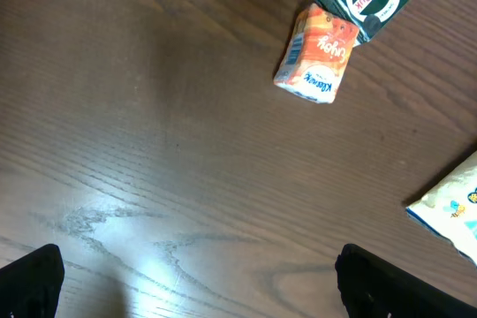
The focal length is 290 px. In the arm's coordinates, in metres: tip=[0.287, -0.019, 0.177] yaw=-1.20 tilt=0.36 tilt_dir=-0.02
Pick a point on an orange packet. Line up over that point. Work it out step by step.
Orange packet: at (310, 74)
Where the gripper would land: (168, 171)
Gap right in the image ≈ 0.123 m
Gap up in the image ≈ 0.091 m
Image right, in the arm's axes = (cos(yaw), sin(yaw)) = (cos(-1.20), sin(-1.20)) = (0.362, -0.932)
Image up, in the arm's axes = (-sin(yaw), cos(yaw)) = (0.932, 0.362)
Move = gap right × image right + gap up × image up = 0.123 × (0.362, -0.932) + 0.091 × (0.932, 0.362) = (0.129, -0.082) m
New position = tip + move = (0.287, -0.019) + (0.129, -0.082) = (0.416, -0.101) m
Length of the move = √(0.129² + (-0.082)²) = 0.153 m
Lined up already (within 0.02 m)? 0.153 ≥ 0.02, so no
